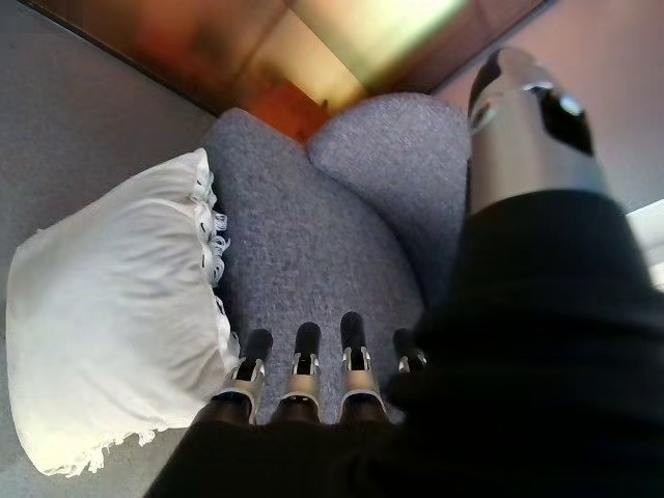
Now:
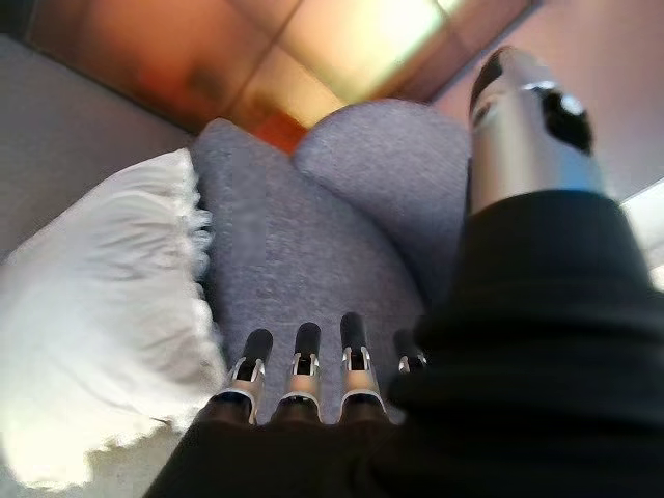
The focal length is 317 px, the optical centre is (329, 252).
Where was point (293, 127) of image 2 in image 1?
[301, 100]
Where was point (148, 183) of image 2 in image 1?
[170, 189]
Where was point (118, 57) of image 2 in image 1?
[117, 15]
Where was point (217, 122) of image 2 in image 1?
[234, 113]
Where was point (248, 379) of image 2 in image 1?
on the gripper
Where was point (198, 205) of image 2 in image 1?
[214, 208]
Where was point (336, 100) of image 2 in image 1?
[351, 74]
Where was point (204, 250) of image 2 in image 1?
[220, 256]
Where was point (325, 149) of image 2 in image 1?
[343, 143]
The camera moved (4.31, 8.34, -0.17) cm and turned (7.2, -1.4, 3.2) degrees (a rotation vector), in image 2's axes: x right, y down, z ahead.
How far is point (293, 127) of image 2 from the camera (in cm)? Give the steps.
In image 1: (301, 100)
Lens distortion: small
Without the rotation = (301, 100) rotated by (-7.2, 1.4, -3.2) degrees = (303, 148)
Parallax in y = 148 - 127 = 21 px
Pixels from centre = 148 - 252 = -104 px
Depth = (focal length * move down - pixels from centre * move ahead) / parallax = (317 * 8.34 - (-104) * (-0.17)) / 21 = (2643.78 - 17.68) / 21 = 2626.1 / 21 = 125.1 cm
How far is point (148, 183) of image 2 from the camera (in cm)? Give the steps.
In image 1: (170, 189)
Lens distortion: small
Without the rotation = (170, 189) rotated by (-7.2, 1.4, -3.2) degrees = (180, 239)
Parallax in y = 239 - 183 = 56 px
Pixels from centre = 239 - 252 = -13 px
Depth = (focal length * move down - pixels from centre * move ahead) / parallax = (317 * 8.34 - (-13) * (-0.17)) / 56 = (2643.78 - 2.21) / 56 = 2641.57 / 56 = 47.2 cm
